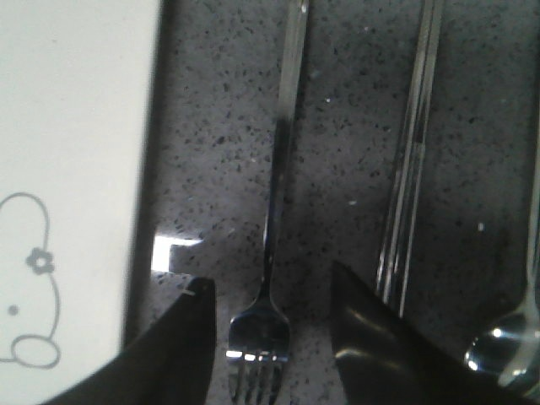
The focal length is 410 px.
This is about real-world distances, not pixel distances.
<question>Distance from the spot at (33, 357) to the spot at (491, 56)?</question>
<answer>approximately 8.9 in</answer>
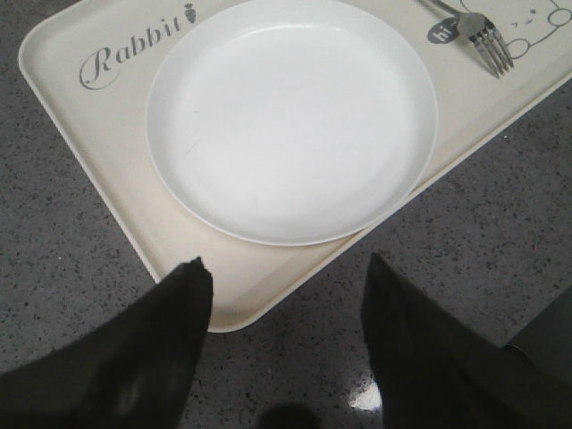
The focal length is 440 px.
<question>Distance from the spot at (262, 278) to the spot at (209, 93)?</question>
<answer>approximately 5.3 in</answer>
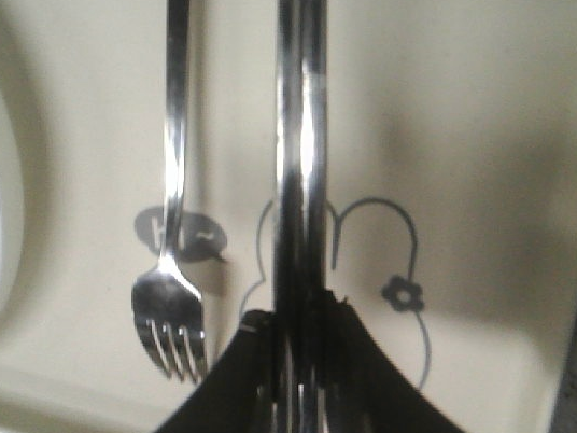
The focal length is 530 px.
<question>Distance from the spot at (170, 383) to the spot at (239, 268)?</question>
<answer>approximately 2.1 in</answer>
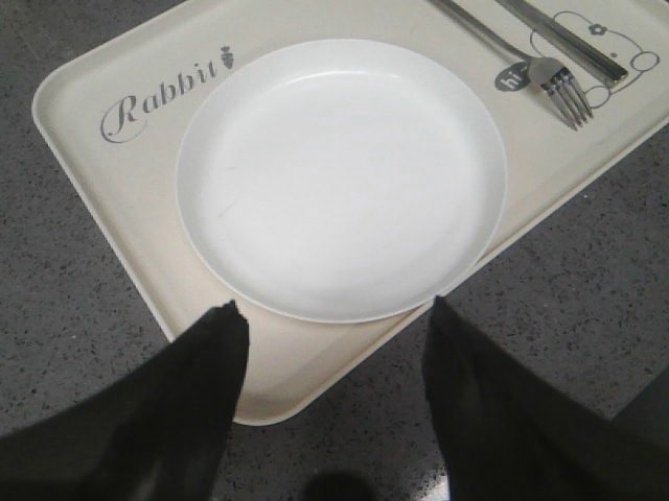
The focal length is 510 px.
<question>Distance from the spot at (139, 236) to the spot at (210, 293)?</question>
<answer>approximately 2.2 in</answer>
